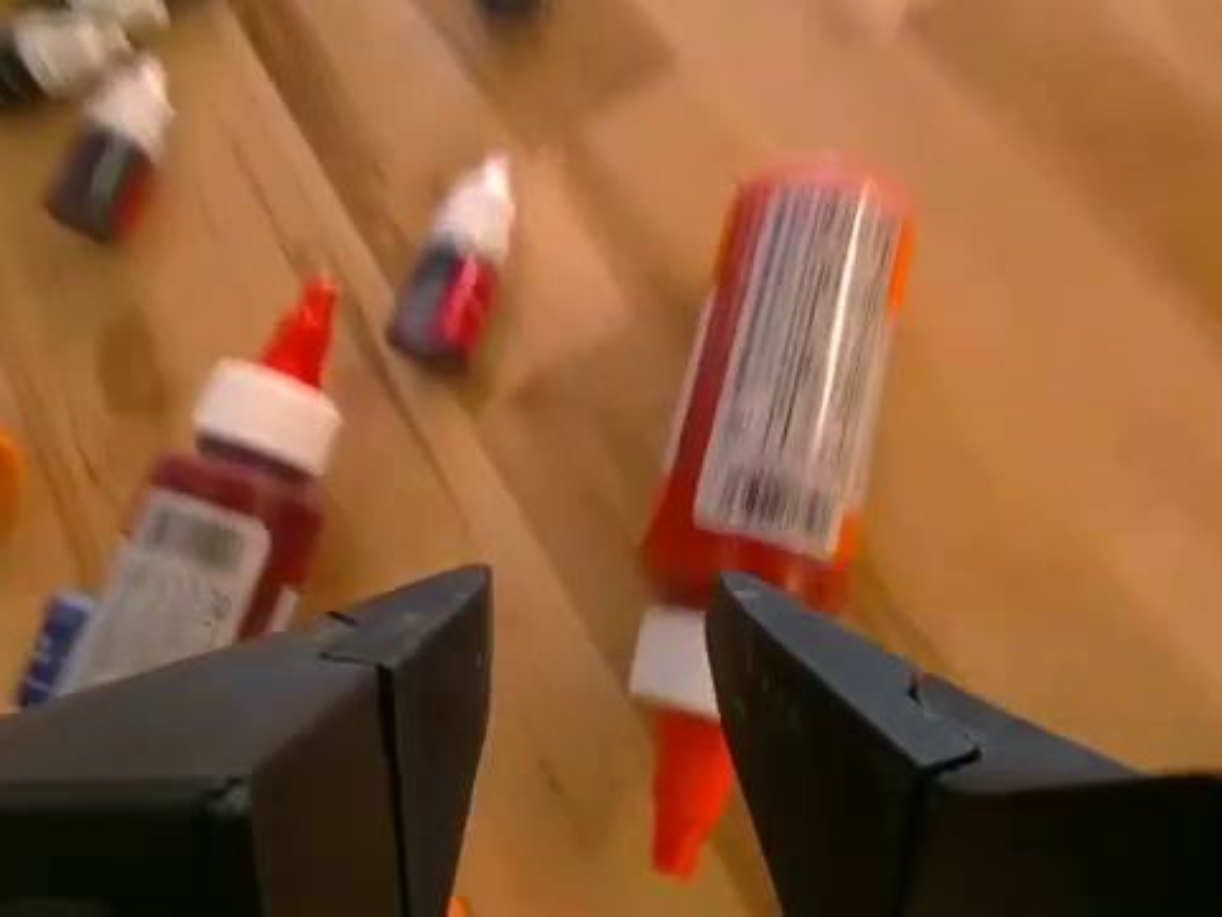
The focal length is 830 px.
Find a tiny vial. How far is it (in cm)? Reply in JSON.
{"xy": [446, 296], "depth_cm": 17.1}
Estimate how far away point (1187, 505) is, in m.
0.147
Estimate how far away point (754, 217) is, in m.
0.144
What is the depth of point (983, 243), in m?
0.168
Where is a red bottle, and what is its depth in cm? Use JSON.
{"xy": [207, 582], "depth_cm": 14.7}
